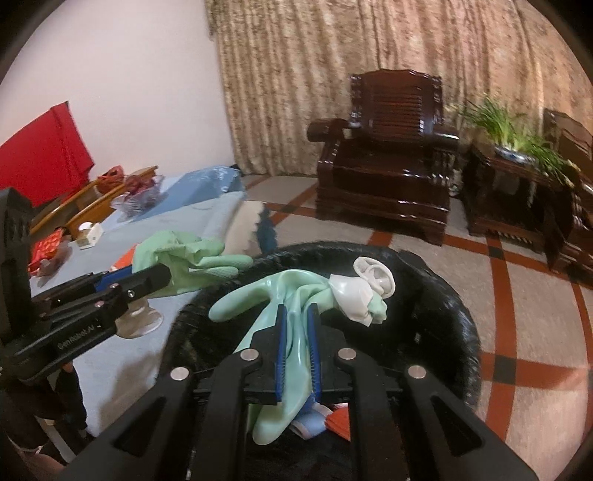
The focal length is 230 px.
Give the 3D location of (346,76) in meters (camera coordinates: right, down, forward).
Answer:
(0.418, -1.473, 1.454)

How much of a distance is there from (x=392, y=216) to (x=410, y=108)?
891 mm

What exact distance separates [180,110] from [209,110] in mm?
388

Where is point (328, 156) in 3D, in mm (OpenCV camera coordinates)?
(189, -564, 1248)

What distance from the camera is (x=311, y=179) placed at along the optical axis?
215.9 centimetres

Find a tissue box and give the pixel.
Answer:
(87, 232)

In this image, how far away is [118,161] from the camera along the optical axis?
1.373 meters

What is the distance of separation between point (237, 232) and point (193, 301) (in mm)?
244

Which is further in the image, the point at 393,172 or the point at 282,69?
the point at 282,69

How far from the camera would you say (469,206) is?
115.9cm

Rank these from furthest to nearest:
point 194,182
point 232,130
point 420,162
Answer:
point 232,130 > point 420,162 > point 194,182

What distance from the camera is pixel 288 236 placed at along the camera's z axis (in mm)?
1372

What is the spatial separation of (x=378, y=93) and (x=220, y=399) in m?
1.879

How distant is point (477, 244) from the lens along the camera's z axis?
101.5 cm

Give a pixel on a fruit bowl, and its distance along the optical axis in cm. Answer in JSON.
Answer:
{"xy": [138, 195], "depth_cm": 66.8}

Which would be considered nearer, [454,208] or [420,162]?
[420,162]

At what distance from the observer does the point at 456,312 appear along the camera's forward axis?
0.194 m

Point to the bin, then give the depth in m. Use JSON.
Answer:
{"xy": [456, 295], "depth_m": 0.210}

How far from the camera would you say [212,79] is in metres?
1.915

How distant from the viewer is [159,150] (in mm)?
1704
